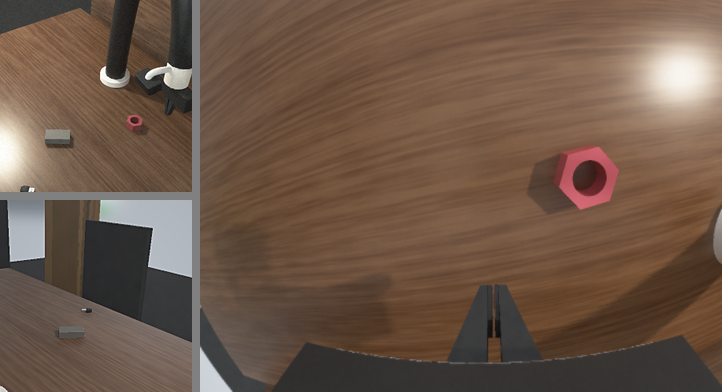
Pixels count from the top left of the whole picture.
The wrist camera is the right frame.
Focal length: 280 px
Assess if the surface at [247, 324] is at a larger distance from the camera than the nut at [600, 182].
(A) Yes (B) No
A
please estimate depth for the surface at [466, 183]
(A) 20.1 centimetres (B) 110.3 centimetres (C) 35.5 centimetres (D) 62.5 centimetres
A
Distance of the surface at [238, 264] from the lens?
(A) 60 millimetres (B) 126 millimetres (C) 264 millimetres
C
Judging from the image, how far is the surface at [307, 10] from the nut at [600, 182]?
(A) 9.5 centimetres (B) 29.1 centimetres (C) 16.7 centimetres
B
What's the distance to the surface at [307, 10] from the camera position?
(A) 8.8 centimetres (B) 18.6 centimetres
B
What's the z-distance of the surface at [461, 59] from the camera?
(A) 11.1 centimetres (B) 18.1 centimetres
B
